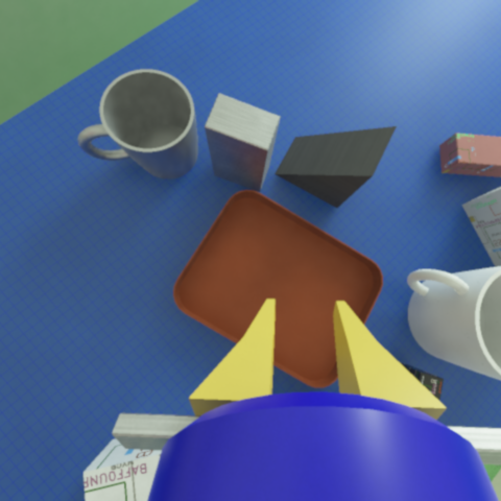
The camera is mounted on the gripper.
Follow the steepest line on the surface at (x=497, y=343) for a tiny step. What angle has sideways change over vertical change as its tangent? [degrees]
about 2 deg
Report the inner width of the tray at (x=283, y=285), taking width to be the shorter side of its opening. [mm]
about 138 millimetres
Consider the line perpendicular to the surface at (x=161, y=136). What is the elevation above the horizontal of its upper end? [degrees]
about 90 deg
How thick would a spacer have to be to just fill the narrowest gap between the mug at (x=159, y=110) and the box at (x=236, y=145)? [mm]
about 17 millimetres
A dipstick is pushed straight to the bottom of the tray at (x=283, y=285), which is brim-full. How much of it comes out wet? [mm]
about 20 millimetres
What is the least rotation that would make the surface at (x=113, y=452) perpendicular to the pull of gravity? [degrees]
about 90 deg
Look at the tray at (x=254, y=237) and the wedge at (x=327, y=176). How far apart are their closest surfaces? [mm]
about 36 millimetres
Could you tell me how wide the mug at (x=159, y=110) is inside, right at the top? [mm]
about 71 millimetres
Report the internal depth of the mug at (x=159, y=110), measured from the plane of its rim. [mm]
about 69 millimetres
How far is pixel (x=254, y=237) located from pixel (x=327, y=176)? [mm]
about 99 millimetres
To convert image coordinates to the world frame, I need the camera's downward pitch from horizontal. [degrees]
about 81 deg
